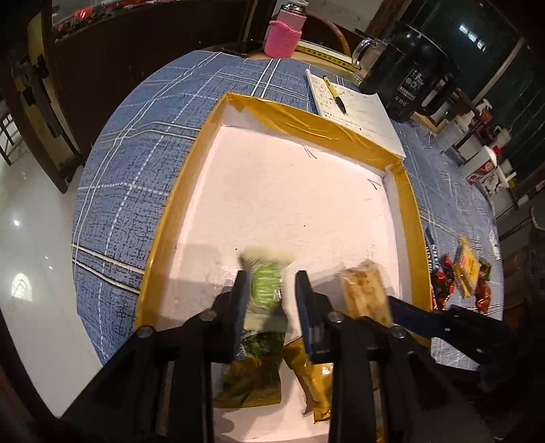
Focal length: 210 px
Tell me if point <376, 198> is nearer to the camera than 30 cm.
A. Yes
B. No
A
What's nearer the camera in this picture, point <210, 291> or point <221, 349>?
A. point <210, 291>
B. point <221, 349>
B
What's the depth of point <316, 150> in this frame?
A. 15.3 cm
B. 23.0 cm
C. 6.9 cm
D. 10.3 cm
B
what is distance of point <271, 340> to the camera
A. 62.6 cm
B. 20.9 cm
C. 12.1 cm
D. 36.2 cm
C
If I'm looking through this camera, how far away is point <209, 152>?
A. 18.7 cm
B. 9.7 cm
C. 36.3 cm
A
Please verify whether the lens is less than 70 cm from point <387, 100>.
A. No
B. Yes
B
